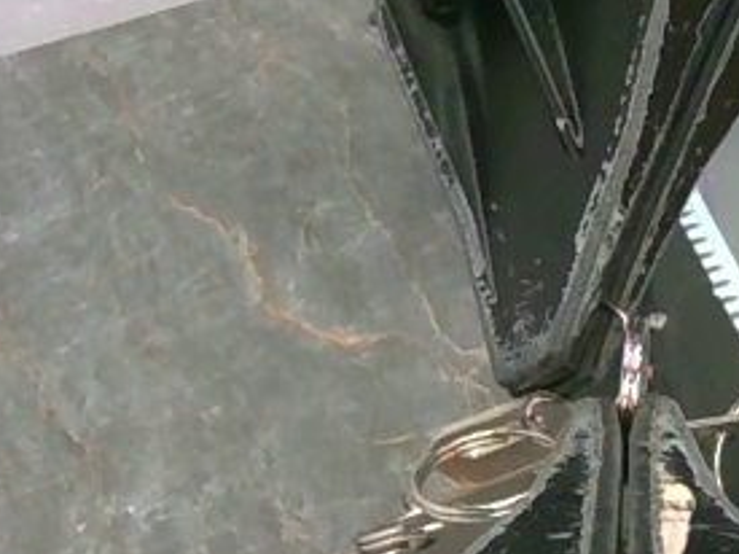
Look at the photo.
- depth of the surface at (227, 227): 70.7 centimetres
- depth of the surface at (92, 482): 61.6 centimetres
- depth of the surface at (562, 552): 9.5 centimetres
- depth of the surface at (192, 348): 65.5 centimetres
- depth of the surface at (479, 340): 60.8 centimetres
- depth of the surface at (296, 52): 79.8 centimetres
